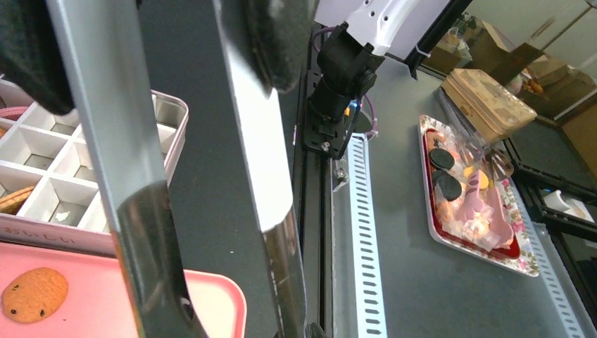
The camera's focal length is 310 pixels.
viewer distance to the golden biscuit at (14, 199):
248 millimeters.
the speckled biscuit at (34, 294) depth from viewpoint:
248 millimeters.
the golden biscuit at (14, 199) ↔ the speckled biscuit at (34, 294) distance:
80 millimeters.
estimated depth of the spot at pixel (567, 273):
548 millimeters.
